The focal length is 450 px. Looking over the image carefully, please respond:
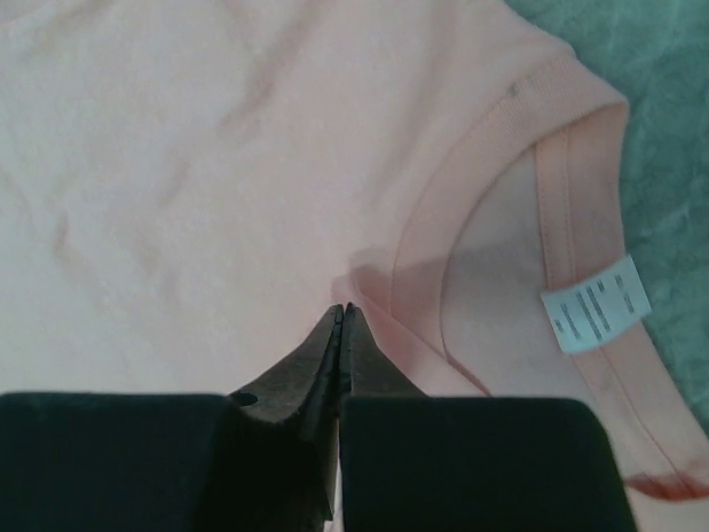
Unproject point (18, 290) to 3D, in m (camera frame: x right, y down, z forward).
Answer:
(-0.172, 0.013, 0.231)

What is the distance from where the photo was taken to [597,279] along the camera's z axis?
16.4 centimetres

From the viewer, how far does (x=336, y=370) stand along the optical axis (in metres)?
0.095

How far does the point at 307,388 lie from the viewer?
0.270 feet

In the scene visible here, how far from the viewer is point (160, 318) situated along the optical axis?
21.5 cm

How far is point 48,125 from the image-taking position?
0.201 meters

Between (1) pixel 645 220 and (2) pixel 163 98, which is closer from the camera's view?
(1) pixel 645 220

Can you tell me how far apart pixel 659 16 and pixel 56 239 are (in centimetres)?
26.2

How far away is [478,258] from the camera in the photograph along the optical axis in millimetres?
175

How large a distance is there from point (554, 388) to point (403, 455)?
0.571 feet

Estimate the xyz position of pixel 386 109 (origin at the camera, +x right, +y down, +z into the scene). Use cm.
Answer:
(1.2, -5.9, 16.8)

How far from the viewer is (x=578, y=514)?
0.094ft

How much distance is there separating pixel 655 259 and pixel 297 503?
0.158 metres

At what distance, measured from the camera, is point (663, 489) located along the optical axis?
0.184 metres

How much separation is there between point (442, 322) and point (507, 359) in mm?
30

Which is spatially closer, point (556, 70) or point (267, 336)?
point (556, 70)

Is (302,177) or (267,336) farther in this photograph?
(267,336)

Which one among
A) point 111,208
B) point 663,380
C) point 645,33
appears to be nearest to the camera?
point 645,33

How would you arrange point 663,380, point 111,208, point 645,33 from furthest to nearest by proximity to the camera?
point 111,208, point 663,380, point 645,33

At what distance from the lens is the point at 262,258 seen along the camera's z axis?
0.195 metres

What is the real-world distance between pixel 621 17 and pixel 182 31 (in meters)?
0.159

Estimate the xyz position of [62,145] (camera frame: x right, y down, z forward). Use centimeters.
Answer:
(-13.2, -5.4, 20.2)

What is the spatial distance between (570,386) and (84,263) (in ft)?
0.743
